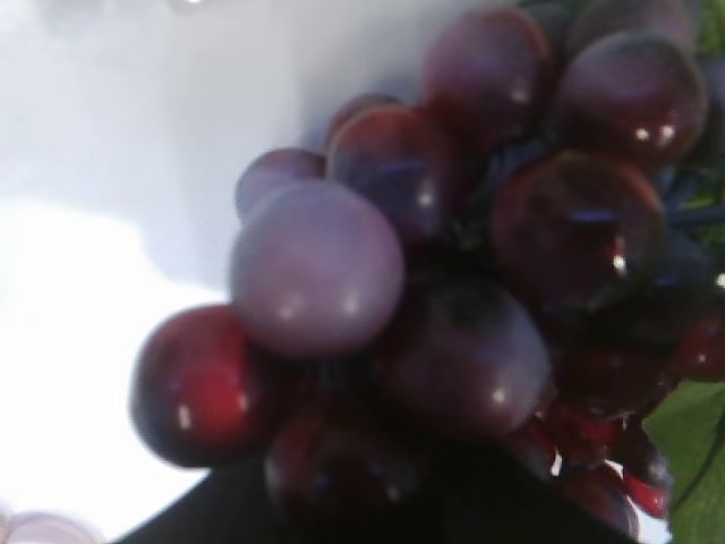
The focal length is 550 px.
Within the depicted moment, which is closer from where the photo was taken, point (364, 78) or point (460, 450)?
point (460, 450)

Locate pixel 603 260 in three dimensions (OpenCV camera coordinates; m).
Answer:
(0.035, 0.001, 0.083)

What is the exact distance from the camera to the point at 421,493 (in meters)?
0.07

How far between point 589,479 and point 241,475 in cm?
8.2

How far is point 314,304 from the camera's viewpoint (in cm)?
7.5

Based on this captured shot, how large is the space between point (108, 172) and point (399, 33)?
0.07 m

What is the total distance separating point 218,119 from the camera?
116mm

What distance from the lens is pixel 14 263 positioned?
126mm

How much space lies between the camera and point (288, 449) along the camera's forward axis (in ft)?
0.25

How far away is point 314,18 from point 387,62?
0.056 ft

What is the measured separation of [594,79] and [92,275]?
11.3 cm

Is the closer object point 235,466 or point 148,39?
point 235,466

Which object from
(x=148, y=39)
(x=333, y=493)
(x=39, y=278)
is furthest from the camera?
(x=39, y=278)

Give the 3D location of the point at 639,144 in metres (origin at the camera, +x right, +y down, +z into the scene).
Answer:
(0.044, -0.017, 0.090)

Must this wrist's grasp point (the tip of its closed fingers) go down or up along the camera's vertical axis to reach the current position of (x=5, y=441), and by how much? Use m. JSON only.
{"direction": "down", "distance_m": 0.025}

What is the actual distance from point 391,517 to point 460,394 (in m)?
0.02

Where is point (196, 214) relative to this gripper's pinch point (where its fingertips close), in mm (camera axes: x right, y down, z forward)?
(-37, -33, 4)

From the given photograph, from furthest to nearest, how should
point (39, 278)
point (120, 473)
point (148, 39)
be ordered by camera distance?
point (120, 473), point (39, 278), point (148, 39)

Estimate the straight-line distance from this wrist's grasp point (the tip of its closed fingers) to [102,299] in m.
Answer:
0.06

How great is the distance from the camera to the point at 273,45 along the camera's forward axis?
0.11 m

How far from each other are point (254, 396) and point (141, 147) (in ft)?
0.21

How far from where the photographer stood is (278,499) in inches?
2.66

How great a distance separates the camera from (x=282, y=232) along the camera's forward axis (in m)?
0.08

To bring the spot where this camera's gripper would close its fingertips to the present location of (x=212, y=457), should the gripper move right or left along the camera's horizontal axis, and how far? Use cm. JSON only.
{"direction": "left", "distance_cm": 2.0}

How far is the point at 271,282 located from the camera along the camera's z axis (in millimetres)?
75

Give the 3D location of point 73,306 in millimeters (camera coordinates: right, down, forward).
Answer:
(-69, 13, 132)
